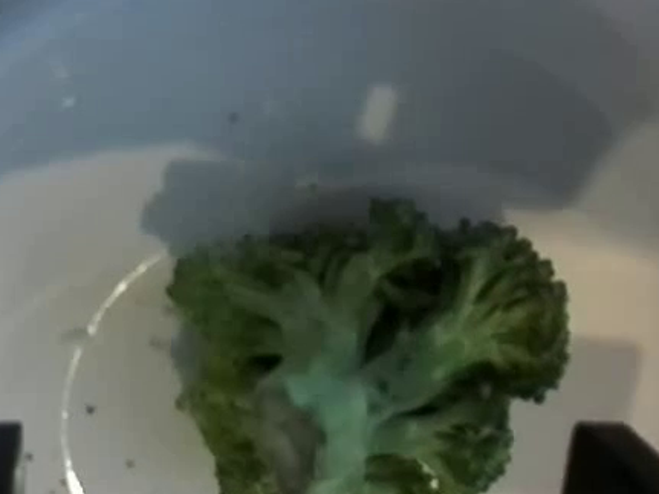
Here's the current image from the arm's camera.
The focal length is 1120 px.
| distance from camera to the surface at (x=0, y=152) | 16.1 cm. |
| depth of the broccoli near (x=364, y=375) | 17.2 cm. |
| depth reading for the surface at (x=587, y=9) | 16.1 cm. |
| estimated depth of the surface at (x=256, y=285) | 18.5 cm. |
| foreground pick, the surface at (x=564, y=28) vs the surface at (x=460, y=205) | The surface at (x=564, y=28). |
